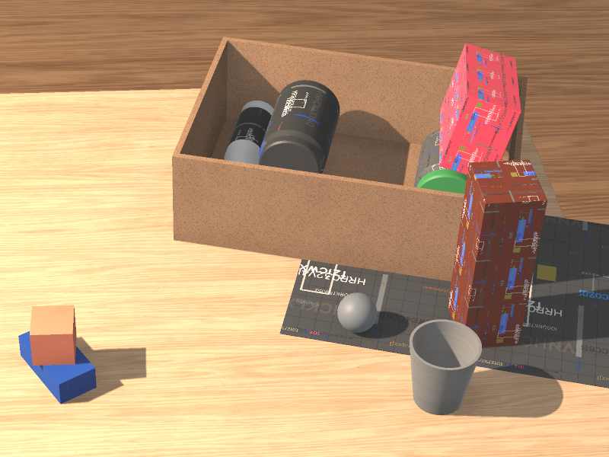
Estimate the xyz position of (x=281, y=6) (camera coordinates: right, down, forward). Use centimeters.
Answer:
(-5.9, -56.4, 350.9)

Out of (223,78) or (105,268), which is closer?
(105,268)

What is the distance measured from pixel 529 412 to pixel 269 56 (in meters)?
0.577

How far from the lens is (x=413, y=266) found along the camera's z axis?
1.563 metres

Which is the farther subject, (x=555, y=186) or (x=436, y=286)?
(x=555, y=186)

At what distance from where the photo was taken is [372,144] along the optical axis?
176.3 centimetres

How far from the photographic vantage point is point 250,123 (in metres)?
1.705

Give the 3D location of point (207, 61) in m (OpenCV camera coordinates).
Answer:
(-0.231, -0.398, 3.293)

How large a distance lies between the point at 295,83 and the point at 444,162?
0.242 metres

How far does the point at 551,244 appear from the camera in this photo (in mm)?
1627

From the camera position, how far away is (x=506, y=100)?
5.001 ft

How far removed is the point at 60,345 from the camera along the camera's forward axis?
138.1cm

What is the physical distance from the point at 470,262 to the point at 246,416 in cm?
27.9

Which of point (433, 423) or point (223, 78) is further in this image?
point (223, 78)

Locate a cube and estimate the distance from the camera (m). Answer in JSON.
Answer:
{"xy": [52, 335], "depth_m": 1.371}

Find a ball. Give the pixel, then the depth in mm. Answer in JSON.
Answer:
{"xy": [357, 312], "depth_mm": 1467}

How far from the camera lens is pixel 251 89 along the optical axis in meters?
1.760

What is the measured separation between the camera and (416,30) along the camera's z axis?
11.320 ft

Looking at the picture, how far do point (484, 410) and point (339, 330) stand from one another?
0.607 ft
